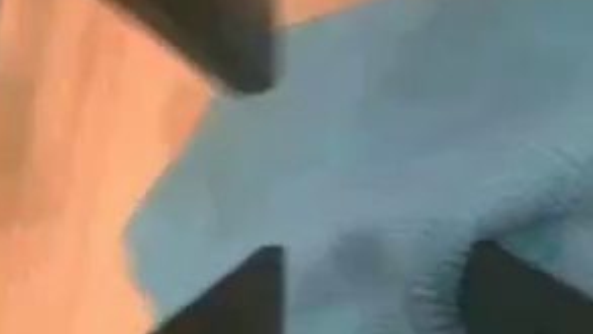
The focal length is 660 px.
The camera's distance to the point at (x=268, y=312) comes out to 83 millimetres.
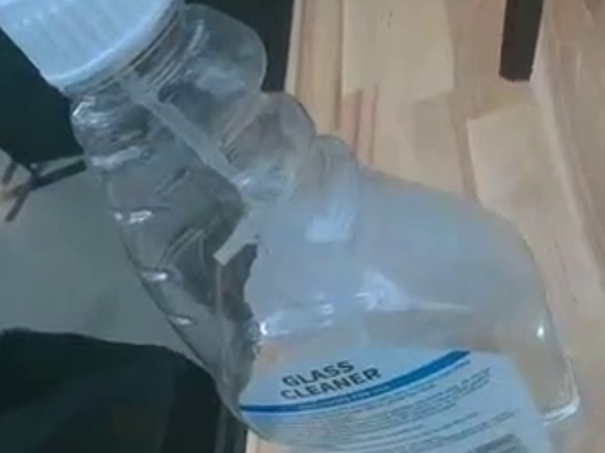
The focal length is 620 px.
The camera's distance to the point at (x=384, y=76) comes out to 459 millimetres.
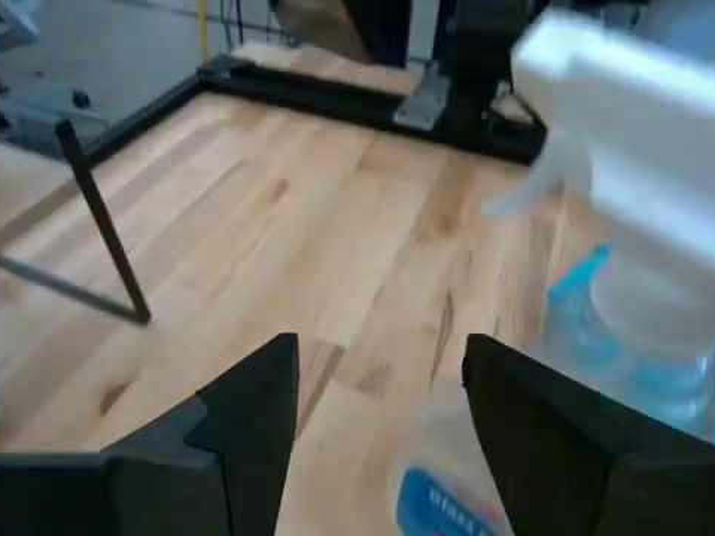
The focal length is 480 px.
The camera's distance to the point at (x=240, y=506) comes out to 62 millimetres.
